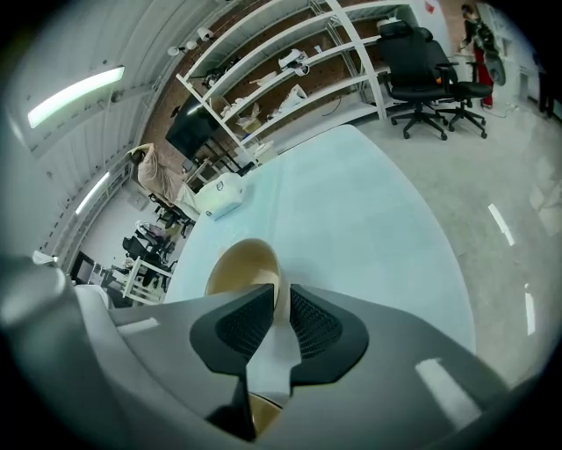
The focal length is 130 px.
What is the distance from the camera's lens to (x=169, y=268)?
2354 mm

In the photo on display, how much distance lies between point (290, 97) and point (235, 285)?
198.2cm

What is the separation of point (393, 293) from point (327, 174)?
0.201 meters

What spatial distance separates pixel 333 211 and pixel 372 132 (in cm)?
175.3

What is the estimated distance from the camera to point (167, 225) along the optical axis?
2794mm

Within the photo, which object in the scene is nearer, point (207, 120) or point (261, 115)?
point (207, 120)

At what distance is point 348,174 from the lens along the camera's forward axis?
19.4cm

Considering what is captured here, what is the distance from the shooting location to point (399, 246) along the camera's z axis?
10.5cm

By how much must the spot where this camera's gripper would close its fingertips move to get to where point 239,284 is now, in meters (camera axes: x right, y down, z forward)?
(-0.047, 0.027, 0.046)

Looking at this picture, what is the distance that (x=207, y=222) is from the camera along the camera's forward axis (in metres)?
0.424

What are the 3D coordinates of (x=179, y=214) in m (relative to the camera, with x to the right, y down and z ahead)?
(-2.533, -0.144, 2.800)

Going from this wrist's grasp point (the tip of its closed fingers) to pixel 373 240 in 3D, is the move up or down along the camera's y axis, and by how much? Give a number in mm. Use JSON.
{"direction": "up", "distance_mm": 32}

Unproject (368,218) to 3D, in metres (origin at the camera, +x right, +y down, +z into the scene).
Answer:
(0.102, -0.003, 0.140)

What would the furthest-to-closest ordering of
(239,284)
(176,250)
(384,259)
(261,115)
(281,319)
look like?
(176,250) > (261,115) > (239,284) > (281,319) > (384,259)

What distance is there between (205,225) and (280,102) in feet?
7.641

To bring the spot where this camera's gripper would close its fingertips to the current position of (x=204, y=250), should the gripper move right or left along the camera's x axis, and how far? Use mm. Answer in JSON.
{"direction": "left", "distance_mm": 206}

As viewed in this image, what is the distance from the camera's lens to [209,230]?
0.379 meters

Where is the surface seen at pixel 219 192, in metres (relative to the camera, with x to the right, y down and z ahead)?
(-0.168, -0.076, 0.329)

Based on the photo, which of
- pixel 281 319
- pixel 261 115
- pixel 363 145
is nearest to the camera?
pixel 281 319

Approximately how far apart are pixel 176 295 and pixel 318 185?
1.527 ft

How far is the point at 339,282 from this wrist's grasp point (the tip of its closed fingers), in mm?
68

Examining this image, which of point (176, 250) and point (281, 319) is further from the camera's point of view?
point (176, 250)

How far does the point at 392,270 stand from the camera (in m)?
0.099

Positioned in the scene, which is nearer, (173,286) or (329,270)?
(329,270)

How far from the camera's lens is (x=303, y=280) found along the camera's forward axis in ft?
0.477

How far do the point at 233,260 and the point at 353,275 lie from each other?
0.135 meters

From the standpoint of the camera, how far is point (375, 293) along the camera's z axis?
0.098m
